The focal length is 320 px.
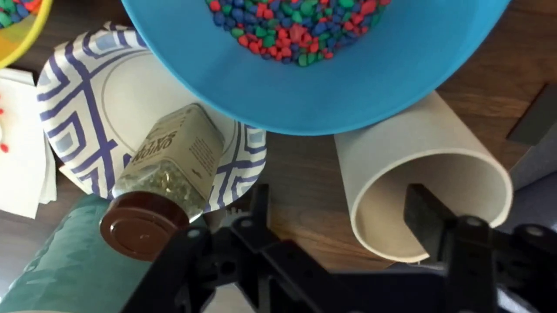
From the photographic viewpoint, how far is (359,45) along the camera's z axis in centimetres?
19.9

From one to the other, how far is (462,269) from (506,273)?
4.4 cm

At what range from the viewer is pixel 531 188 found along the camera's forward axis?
110.6 cm

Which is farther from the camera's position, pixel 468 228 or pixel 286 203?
pixel 286 203

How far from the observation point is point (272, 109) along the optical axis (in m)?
0.182

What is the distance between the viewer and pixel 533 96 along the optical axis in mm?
235

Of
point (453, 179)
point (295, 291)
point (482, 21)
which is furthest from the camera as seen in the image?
point (453, 179)

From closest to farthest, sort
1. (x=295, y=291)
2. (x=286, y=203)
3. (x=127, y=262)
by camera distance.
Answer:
1. (x=295, y=291)
2. (x=127, y=262)
3. (x=286, y=203)

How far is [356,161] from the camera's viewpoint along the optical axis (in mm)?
174

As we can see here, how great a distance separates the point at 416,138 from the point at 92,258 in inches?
9.02

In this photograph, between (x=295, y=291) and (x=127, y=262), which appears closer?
(x=295, y=291)

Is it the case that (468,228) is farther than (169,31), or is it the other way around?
(169,31)

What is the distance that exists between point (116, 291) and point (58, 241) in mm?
71

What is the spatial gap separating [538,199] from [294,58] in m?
1.222

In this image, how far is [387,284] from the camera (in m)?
0.091

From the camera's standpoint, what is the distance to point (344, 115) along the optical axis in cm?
17.7

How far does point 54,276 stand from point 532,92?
36.0cm

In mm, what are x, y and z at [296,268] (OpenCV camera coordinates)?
(4, 30, 88)

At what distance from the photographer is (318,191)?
11.72 inches

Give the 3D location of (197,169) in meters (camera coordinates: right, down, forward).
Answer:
(-0.053, 0.007, 0.204)

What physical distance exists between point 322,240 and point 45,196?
26.7 cm

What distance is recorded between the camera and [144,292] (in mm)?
85

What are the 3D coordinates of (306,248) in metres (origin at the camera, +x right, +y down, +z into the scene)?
(0.028, 0.097, 0.346)
